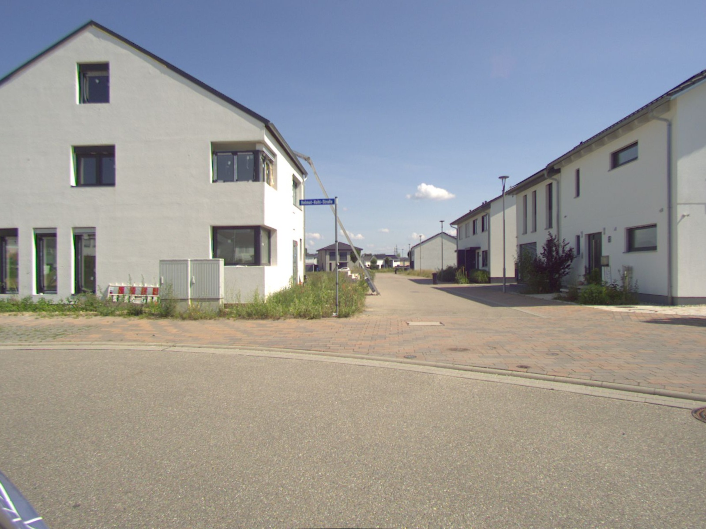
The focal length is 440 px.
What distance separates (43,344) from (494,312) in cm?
1039

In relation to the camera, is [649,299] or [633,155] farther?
[633,155]

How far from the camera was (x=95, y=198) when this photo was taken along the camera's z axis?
15.0 meters

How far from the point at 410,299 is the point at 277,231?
5.90 meters

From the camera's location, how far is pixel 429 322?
10165 millimetres

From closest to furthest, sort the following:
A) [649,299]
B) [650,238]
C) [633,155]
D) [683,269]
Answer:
[683,269] → [649,299] → [650,238] → [633,155]

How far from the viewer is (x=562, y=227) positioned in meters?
21.4

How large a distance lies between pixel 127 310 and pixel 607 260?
1694 centimetres

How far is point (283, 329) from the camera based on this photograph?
9155 mm

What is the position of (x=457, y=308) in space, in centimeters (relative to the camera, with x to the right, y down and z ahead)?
(325, 132, 1375)

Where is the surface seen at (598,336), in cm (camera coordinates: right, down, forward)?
(444, 127, 805)

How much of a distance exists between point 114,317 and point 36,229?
6.89 metres

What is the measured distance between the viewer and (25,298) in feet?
49.7

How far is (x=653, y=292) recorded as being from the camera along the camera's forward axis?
14472 mm

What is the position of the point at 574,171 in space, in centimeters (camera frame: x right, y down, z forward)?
(999, -408, 1998)

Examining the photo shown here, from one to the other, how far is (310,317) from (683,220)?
11.4m

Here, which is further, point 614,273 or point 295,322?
point 614,273

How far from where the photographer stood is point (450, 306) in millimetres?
14274

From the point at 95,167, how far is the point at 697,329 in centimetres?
2097

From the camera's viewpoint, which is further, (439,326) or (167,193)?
(167,193)

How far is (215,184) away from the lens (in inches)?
588

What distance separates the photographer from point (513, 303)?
1578 cm

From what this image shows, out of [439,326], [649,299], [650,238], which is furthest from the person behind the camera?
[650,238]
